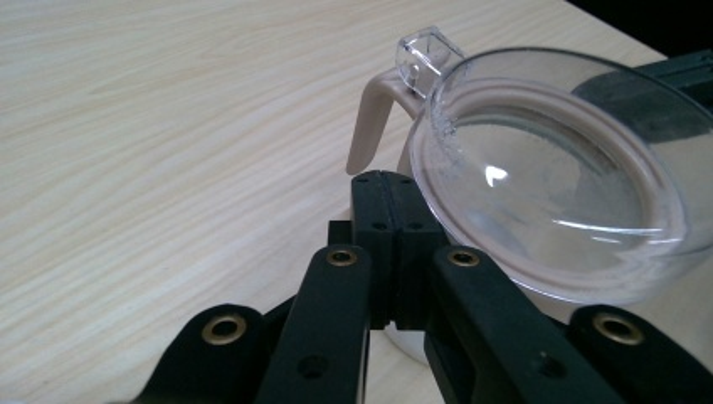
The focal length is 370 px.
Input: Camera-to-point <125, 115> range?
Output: 0.221 m
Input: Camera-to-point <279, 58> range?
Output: 0.268 m
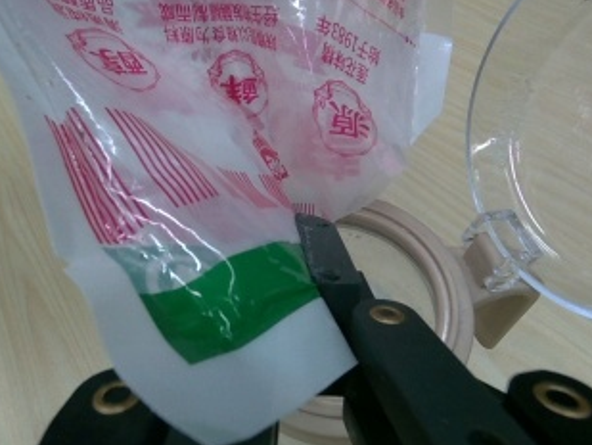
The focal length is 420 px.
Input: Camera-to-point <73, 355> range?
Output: 0.210 m
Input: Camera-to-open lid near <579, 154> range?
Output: 0.284 m
